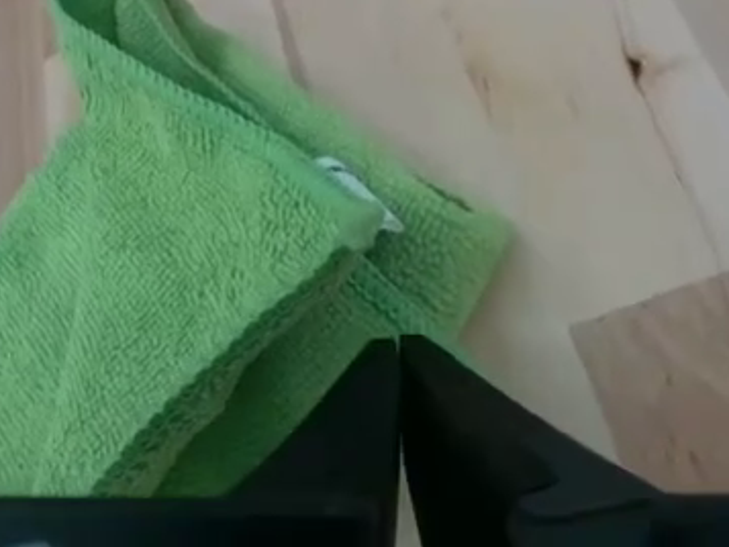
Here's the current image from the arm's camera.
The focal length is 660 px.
pixel column 717, row 45 depth from viewpoint: 5 inches
viewer distance to pixel column 56, row 237: 7 inches
closer: pixel column 607, row 454 or pixel column 76, row 260: Pixel column 607, row 454
depth order pixel column 11, row 190 vs pixel column 462, row 47 - farther: Pixel column 11, row 190
real distance pixel column 462, row 47 to pixel column 56, row 237: 4 inches
camera depth of pixel column 493, row 33: 6 inches
